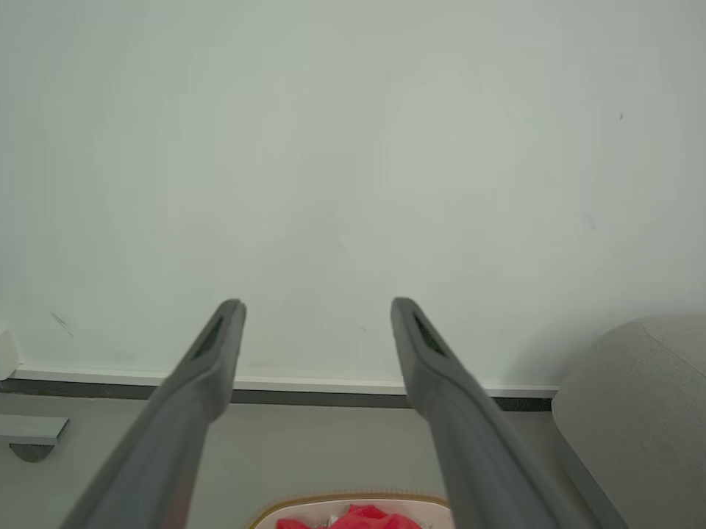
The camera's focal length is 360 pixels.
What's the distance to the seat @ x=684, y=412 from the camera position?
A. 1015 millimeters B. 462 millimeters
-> B
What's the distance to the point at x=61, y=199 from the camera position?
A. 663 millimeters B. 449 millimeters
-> B
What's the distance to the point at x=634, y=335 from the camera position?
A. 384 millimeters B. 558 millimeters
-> B
